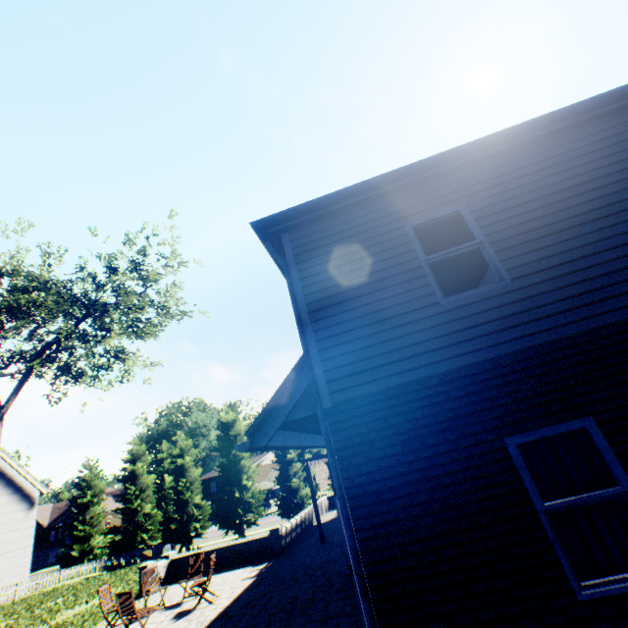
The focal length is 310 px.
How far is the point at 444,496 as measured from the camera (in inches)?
150

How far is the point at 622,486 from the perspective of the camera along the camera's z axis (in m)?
3.46

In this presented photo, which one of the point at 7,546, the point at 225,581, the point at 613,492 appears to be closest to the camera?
the point at 613,492

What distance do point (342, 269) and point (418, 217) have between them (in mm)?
1569

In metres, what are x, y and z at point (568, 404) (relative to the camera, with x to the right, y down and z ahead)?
(3.13, 1.12, 3.86)

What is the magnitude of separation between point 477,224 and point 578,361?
242 centimetres

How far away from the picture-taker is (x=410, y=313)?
4.75 m

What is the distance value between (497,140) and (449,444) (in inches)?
188

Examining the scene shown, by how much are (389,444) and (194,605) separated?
373 inches

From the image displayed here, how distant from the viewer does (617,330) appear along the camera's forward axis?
404 centimetres

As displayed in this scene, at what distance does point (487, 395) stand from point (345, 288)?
2516 mm

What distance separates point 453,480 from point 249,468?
1202 inches

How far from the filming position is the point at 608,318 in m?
4.11

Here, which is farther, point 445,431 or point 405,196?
point 405,196

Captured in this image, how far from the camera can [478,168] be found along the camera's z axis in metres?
5.44

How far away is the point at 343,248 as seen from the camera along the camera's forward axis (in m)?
5.46

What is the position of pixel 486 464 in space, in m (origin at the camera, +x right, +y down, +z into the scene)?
(2.10, 1.84, 3.83)

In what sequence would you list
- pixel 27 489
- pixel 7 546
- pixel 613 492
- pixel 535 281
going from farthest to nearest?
pixel 27 489 → pixel 7 546 → pixel 535 281 → pixel 613 492

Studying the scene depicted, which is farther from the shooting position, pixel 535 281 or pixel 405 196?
pixel 405 196

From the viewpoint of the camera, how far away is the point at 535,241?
4.72 metres

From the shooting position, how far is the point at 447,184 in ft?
17.9

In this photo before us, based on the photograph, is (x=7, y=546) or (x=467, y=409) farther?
(x=7, y=546)

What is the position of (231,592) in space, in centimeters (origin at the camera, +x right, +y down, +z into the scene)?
(-256, 858, 969)
